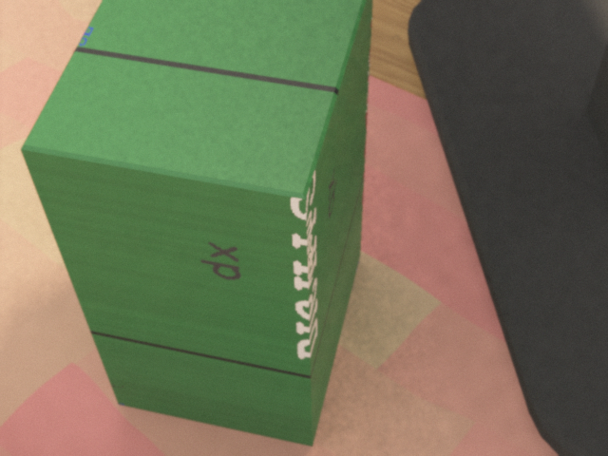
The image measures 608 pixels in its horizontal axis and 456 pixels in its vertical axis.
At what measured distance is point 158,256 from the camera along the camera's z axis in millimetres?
229

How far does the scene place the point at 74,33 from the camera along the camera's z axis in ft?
1.349

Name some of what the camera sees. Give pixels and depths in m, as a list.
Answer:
- box (212, 200): 0.206 m

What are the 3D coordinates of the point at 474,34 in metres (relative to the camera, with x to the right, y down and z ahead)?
(0.069, -0.078, 0.391)

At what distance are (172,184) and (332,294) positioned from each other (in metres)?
0.085

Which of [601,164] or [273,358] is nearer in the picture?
[273,358]

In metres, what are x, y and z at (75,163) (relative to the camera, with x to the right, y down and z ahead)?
(-0.049, -0.014, 0.207)

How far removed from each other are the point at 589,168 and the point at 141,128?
0.195 meters

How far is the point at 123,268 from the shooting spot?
0.238m

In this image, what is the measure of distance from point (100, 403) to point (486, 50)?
0.203 metres

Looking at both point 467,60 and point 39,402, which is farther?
point 467,60

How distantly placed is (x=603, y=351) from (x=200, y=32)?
0.164 metres

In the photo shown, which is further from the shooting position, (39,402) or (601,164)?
(601,164)

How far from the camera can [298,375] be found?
261 millimetres

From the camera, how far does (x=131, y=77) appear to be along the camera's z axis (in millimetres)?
219

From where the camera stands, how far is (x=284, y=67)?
0.722 ft

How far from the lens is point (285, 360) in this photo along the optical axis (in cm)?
25.6

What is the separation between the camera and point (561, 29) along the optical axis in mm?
391
